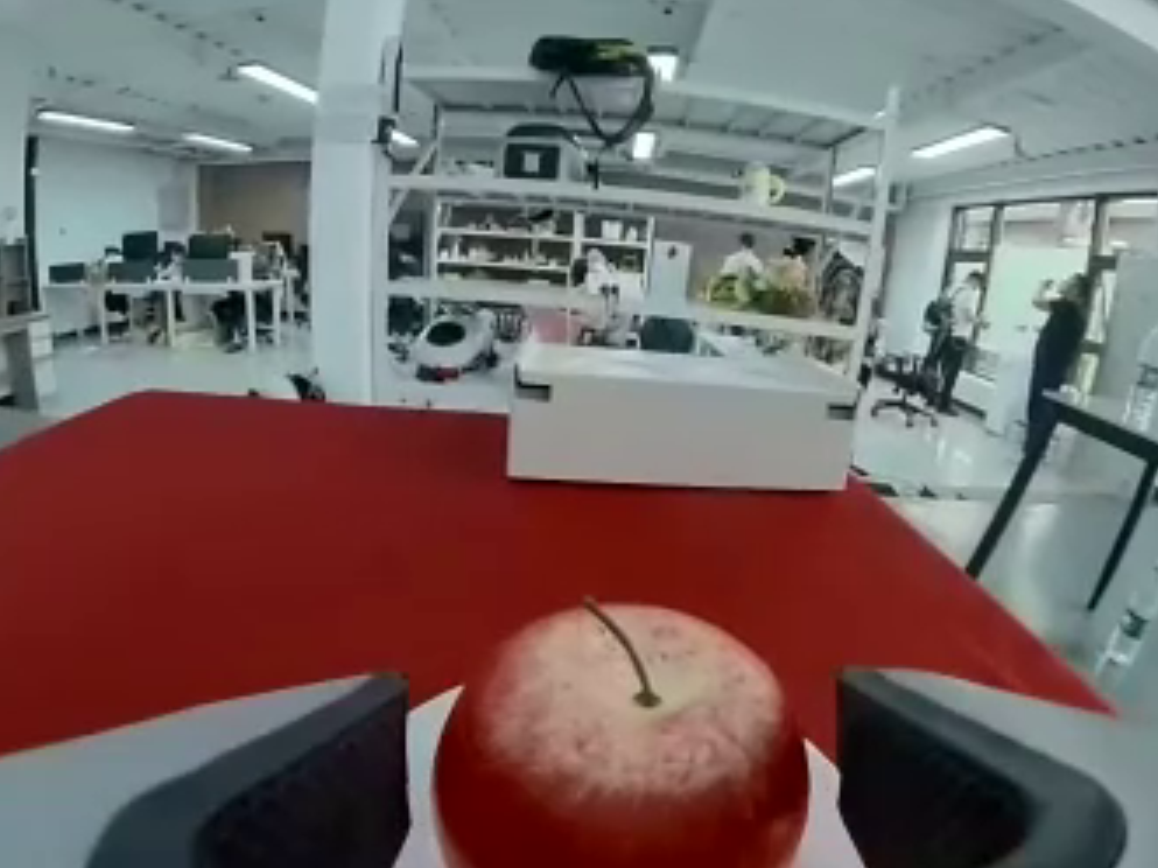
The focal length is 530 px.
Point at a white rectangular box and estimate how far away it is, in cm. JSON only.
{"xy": [589, 411], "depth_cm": 34.8}
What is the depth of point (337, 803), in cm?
6.2
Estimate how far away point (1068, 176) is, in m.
4.084
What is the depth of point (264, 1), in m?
2.561
